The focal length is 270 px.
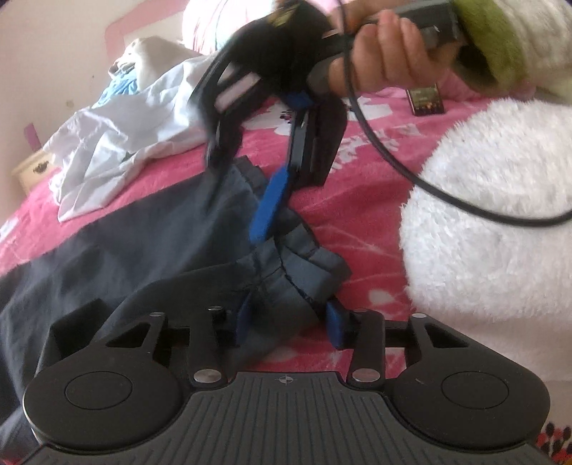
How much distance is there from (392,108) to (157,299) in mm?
441

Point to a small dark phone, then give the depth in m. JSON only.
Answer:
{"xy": [425, 102], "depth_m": 0.386}

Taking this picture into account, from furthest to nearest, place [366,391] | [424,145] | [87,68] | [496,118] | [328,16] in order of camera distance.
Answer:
[87,68], [424,145], [328,16], [496,118], [366,391]

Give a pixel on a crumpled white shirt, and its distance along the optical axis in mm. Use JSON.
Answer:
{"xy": [118, 143], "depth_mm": 364}

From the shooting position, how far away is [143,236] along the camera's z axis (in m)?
0.211

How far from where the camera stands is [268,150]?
1.073 feet

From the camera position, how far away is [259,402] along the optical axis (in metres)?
0.053

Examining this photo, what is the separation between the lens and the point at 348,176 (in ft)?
0.789

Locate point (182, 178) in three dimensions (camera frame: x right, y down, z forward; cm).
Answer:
(-12.9, -7.0, 30.5)

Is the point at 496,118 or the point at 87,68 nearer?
the point at 496,118

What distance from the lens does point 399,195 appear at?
8.17 inches

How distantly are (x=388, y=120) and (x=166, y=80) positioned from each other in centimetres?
39.7

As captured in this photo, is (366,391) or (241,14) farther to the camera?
(241,14)

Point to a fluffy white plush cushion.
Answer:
[489, 226]

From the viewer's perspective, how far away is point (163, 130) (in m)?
0.384

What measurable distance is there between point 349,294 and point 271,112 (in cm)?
41.1

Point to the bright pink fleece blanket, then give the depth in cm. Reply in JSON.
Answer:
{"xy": [361, 221], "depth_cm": 19.0}

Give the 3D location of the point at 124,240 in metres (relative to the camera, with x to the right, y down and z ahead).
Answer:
(-0.147, 0.004, 0.210)

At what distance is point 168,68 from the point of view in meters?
0.449

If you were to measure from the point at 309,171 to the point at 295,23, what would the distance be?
0.105 meters

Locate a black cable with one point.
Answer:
[386,150]

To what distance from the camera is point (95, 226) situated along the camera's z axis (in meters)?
0.226
